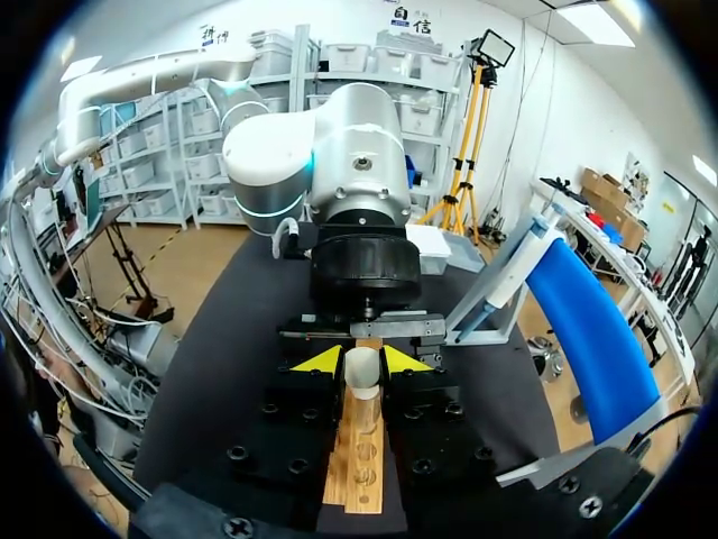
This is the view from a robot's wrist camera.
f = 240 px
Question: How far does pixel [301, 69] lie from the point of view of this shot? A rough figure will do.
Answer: The camera is 1.22 m from pixel [301, 69].

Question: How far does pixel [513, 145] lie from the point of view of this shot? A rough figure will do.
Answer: The camera is 1.91 m from pixel [513, 145].

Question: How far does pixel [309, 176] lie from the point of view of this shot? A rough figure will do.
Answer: The camera is 0.26 m from pixel [309, 176].

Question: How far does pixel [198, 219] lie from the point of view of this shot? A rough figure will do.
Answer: The camera is 2.01 m from pixel [198, 219].

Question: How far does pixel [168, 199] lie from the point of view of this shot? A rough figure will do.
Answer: The camera is 2.04 m from pixel [168, 199].

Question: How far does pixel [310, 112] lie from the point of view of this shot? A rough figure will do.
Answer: The camera is 0.23 m from pixel [310, 112].

